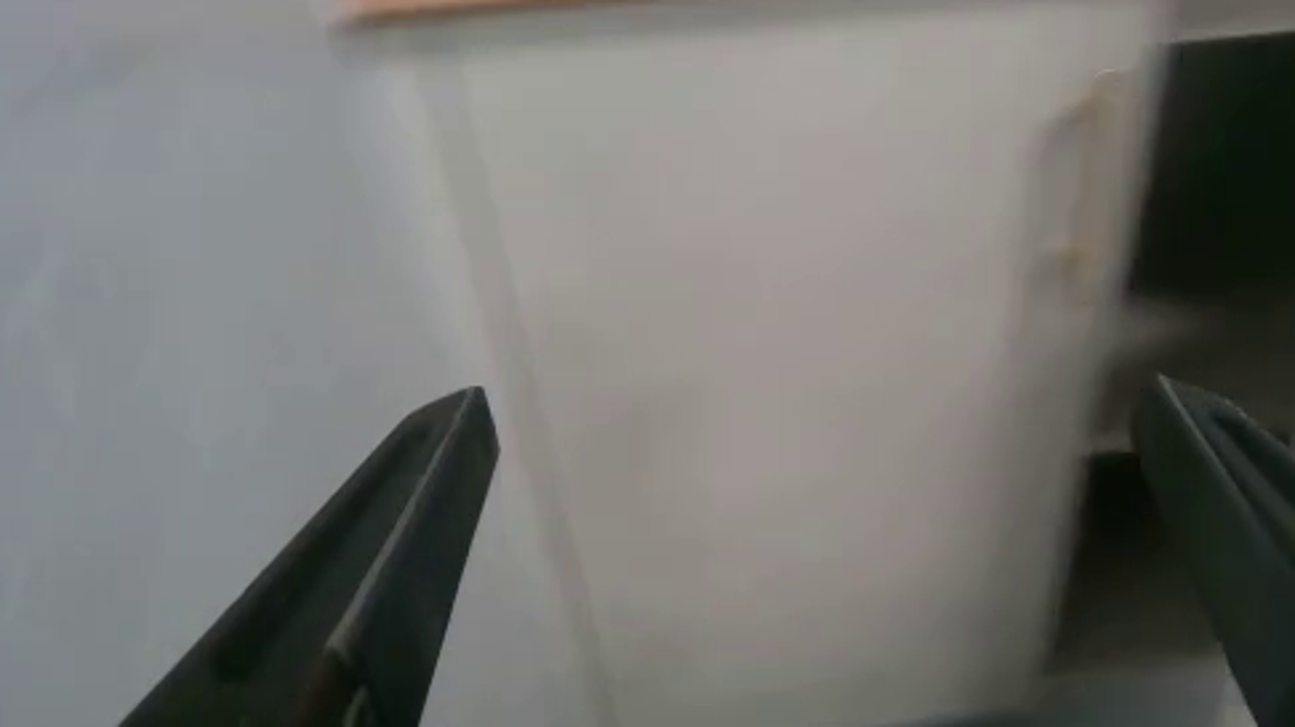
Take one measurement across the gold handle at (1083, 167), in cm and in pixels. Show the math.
Actual span ≈ 13.1 cm
Endpoints: (1066, 286), (1096, 78)
Apparent span = √((1096 − 1066)² + (286 − 78)²) = 210 px
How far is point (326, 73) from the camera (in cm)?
35.2
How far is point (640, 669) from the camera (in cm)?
72.5
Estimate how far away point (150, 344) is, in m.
0.23
